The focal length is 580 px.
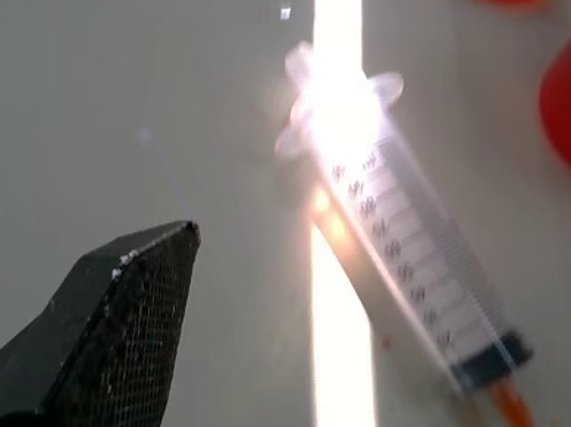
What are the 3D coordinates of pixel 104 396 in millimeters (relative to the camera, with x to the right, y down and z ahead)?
(-20, 21, 68)

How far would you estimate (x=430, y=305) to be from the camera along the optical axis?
0.681ft

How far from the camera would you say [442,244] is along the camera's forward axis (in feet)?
0.69

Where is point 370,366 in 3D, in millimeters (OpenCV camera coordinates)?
(33, 59, 224)

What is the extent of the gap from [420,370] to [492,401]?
0.03 meters

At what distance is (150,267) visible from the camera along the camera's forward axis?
0.08 m

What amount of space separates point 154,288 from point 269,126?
180 mm

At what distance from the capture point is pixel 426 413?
218 mm

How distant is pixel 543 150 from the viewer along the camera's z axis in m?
0.26

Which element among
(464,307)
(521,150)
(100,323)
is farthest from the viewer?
(521,150)

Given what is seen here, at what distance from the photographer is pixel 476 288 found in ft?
0.67

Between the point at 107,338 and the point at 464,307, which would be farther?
the point at 464,307

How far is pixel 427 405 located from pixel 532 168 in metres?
0.12

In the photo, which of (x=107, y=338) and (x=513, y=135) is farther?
(x=513, y=135)

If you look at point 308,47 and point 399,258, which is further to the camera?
point 308,47

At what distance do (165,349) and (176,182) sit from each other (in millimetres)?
164

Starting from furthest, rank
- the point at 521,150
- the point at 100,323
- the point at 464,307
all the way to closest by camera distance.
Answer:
the point at 521,150, the point at 464,307, the point at 100,323

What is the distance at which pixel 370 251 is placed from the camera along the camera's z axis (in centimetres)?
22.2

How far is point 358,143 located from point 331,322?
0.234 ft

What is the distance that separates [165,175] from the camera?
0.803ft

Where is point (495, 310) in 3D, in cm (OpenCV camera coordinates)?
(7.5, 3.5, 20.3)

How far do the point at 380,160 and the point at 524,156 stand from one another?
0.09 m

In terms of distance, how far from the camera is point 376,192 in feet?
0.71
